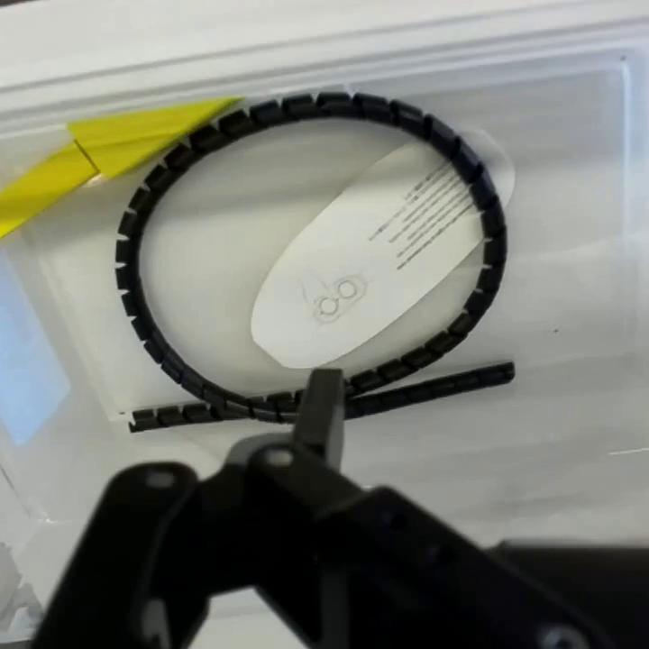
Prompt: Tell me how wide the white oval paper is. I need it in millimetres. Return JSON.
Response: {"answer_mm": 62}

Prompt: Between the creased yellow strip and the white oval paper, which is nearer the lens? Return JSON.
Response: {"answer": "creased yellow strip"}

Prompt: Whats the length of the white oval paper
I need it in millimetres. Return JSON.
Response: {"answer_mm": 126}

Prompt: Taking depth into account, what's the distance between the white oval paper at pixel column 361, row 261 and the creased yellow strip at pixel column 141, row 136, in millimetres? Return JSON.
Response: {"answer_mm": 107}

